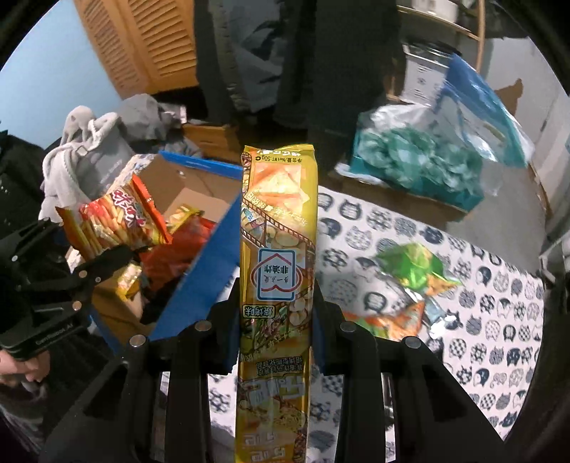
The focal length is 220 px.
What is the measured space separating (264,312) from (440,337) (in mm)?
325

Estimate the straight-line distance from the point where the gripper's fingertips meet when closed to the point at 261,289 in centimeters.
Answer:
3.6

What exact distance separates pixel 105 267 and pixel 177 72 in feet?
2.676

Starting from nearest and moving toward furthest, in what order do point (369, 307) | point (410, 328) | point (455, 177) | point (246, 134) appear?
point (410, 328) < point (369, 307) < point (455, 177) < point (246, 134)

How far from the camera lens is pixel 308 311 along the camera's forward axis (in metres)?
0.095

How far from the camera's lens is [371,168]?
41.6 cm

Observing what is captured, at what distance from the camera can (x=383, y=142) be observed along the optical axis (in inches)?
16.97

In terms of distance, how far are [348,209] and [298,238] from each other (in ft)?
0.892

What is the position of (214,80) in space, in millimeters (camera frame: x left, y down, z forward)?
(176, -433, 511)

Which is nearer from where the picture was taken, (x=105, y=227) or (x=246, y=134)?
(x=105, y=227)

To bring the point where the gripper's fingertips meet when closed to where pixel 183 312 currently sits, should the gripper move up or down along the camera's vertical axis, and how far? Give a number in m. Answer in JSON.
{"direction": "down", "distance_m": 0.065}

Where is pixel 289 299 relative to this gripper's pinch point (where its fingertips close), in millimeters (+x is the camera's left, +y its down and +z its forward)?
(-5, -5, -34)

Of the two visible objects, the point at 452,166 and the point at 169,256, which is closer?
the point at 169,256

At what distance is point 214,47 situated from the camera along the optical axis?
0.414m

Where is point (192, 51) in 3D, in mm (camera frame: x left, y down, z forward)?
(273, -588, 504)

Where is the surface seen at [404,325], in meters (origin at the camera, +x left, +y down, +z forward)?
(-0.166, 0.123, 0.230)

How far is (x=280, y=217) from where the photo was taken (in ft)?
0.337

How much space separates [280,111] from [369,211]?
0.396m

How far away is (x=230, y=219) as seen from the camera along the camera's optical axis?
273 millimetres

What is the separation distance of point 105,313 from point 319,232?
0.383 meters

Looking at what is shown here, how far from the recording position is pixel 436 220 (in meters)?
0.459

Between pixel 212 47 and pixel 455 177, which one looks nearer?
pixel 455 177

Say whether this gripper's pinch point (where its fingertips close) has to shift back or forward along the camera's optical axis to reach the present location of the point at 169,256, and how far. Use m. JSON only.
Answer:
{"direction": "forward", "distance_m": 0.119}

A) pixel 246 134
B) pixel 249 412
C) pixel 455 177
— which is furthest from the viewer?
pixel 246 134

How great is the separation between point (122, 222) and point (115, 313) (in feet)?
0.923

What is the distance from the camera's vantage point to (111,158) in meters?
0.512

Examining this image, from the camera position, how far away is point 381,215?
1.084 feet
